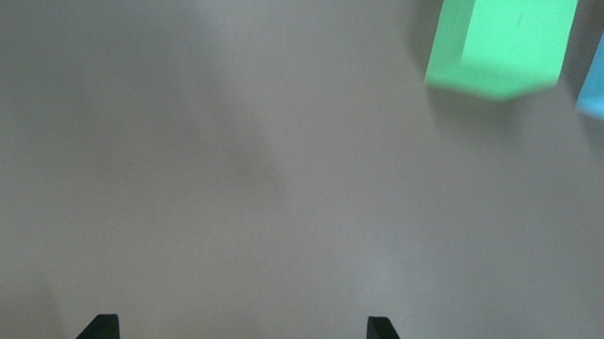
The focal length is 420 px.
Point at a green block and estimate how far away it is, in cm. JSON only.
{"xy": [506, 18], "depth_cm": 24.5}
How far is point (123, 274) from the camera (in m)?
0.309
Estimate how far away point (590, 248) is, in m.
0.312
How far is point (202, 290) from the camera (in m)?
0.310
